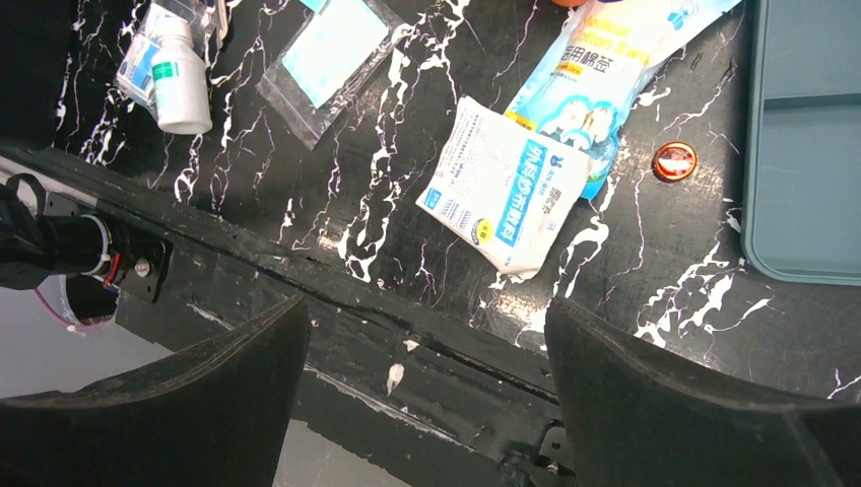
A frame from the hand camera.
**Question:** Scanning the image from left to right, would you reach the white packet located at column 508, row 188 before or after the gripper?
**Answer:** After

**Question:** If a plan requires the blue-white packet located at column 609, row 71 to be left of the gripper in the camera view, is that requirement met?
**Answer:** No

